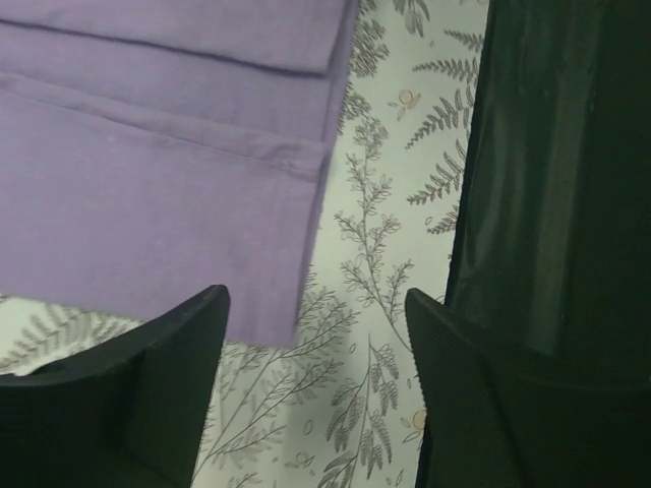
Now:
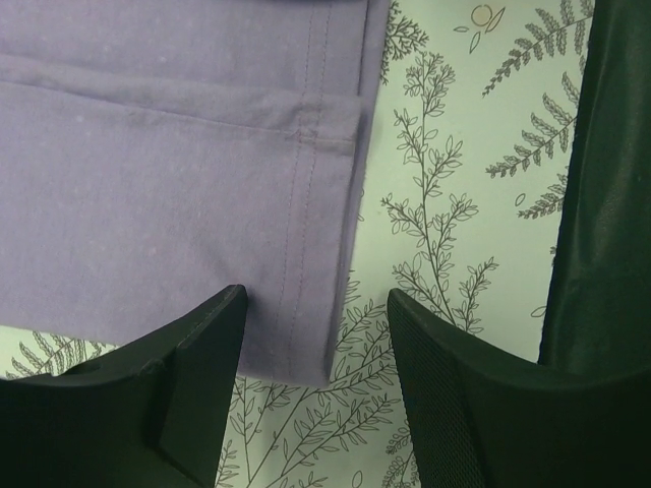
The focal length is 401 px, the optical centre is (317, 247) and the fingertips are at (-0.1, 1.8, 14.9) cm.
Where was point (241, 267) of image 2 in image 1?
[229, 257]
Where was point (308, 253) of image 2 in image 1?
[281, 249]
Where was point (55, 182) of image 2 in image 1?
[84, 184]
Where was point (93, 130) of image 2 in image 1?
[120, 148]
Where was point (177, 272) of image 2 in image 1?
[177, 259]
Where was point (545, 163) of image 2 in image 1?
[445, 197]
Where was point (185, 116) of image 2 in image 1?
[196, 144]
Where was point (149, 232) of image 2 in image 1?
[157, 227]
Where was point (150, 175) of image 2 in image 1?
[163, 184]
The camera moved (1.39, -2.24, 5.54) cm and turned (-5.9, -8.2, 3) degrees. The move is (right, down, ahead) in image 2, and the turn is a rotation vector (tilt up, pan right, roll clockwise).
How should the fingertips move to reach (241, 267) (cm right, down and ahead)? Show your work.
Match in image 1: (229, 257)
Lens distortion: small
Corrected for the turn = (229, 257) rotated by (5.9, 8.2, -3) degrees = (287, 219)
Disparity in y = 219 - 267 = -48 px
Pixels from centre = 219 - 247 = -28 px
Depth = (focal length × move down - pixels from centre × move ahead) / disparity = (401 × (-2.24) - (-28) × 5.54) / (-48) = (-898.24 - (-155.12)) / (-48) = -743.12 / (-48) = 15.5 cm
Right of the camera = (x - centre x) × depth / focal length = (241 - 317) × 15.5 / 401 = -2.9 cm
Down from the camera = (y - centre y) × depth / focal length = (267 - 247) × 15.5 / 401 = 0.8 cm
Offset = (right, down, depth) - fingertips = (-2.9, 0.8, 15.5) - (-0.1, 1.8, 14.9) = (-2.8, -1.0, 0.6) cm
Between the fingers? maybe
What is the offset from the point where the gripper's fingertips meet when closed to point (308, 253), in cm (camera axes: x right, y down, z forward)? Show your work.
Match in image 1: (281, 249)
Lens distortion: small
Corrected for the turn = (281, 249) rotated by (5.9, 8.2, -3) degrees = (338, 208)
Disparity in y = 208 - 253 = -45 px
Pixels from centre = 208 - 247 = -39 px
Depth = (focal length × move down - pixels from centre × move ahead) / disparity = (401 × (-2.24) - (-39) × 5.54) / (-45) = (-898.24 - (-216.06)) / (-45) = -682.18 / (-45) = 15.2 cm
Right of the camera = (x - centre x) × depth / focal length = (308 - 317) × 15.2 / 401 = -0.3 cm
Down from the camera = (y - centre y) × depth / focal length = (253 - 247) × 15.2 / 401 = 0.2 cm
Offset = (right, down, depth) - fingertips = (-0.3, 0.2, 15.2) - (-0.1, 1.8, 14.9) = (-0.2, -1.6, 0.3) cm
Between the fingers? maybe
